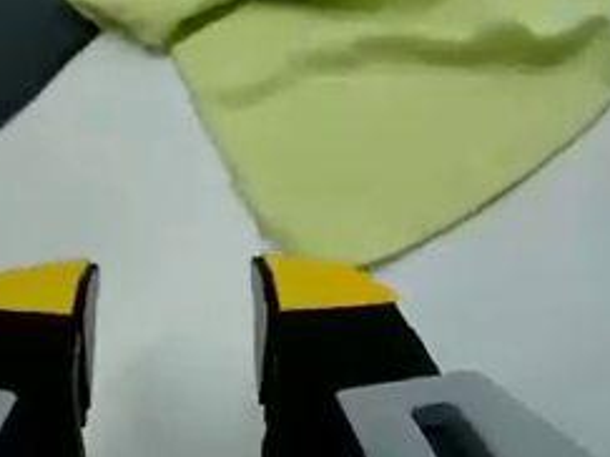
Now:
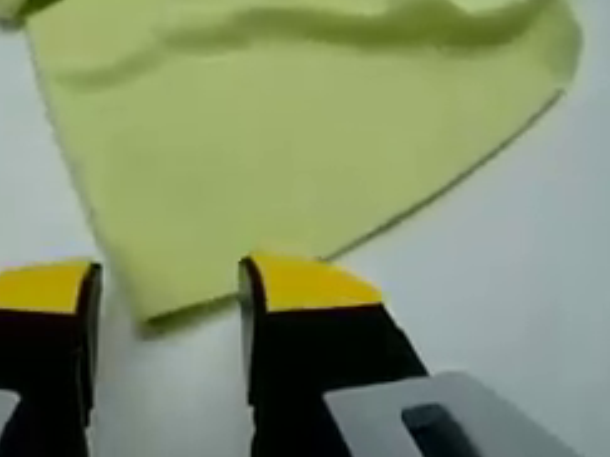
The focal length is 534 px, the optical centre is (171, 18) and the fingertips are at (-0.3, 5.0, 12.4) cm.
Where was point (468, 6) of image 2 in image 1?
[538, 30]
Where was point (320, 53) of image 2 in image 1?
[422, 74]
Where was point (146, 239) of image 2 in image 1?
[302, 238]
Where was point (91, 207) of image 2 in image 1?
[256, 211]
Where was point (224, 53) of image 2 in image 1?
[346, 75]
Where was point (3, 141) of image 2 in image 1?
[168, 152]
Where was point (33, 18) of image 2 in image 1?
[179, 46]
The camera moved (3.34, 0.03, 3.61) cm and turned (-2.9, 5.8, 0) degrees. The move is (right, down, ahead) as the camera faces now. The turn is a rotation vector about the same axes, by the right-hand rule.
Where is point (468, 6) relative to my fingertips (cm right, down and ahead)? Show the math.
Match in image 1: (538, 30)
Lens distortion: too large to triangulate
Depth by eye ~ 19.0 cm
Right of the camera ~ 11.9 cm
Down from the camera ~ -0.5 cm
Offset = (right, down, depth) - fingertips = (11.9, -0.5, 19.0) - (-0.3, 5.0, 12.4) = (12.2, -5.5, 6.6) cm
Would the fingertips close on that exact spot? no
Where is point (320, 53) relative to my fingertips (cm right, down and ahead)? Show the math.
Match in image 1: (422, 74)
Lens distortion: too large to triangulate
Depth by eye ~ 19.0 cm
Right of the camera ~ 5.5 cm
Down from the camera ~ 1.3 cm
Offset = (right, down, depth) - fingertips = (5.5, 1.3, 19.0) - (-0.3, 5.0, 12.4) = (5.8, -3.7, 6.6) cm
Would the fingertips close on that exact spot? no
